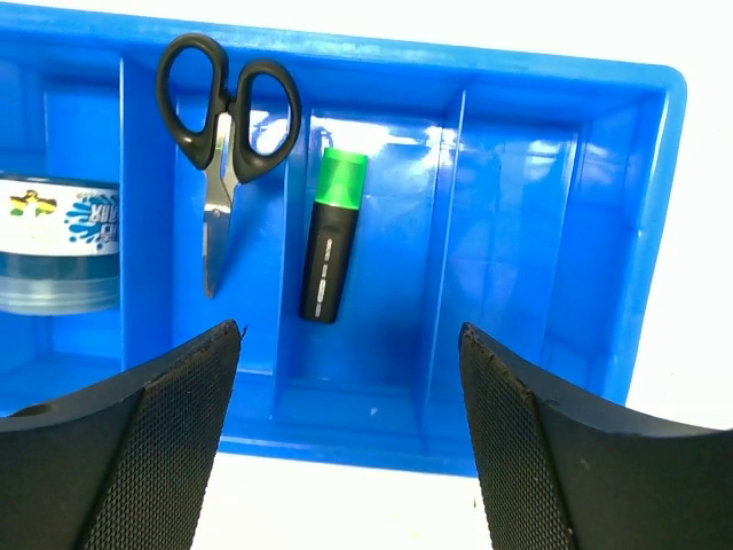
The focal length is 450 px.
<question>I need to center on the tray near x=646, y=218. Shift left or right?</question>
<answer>right</answer>
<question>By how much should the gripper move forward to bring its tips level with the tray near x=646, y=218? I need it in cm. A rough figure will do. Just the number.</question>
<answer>7</answer>
